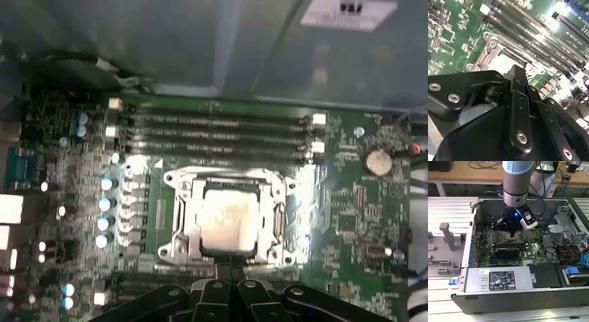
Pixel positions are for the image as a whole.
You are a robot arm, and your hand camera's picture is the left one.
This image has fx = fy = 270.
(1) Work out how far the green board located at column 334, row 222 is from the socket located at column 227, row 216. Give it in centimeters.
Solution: 8.6 centimetres
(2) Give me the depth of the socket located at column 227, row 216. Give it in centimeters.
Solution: 19.7 centimetres
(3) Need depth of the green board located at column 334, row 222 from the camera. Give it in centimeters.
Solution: 20.8 centimetres
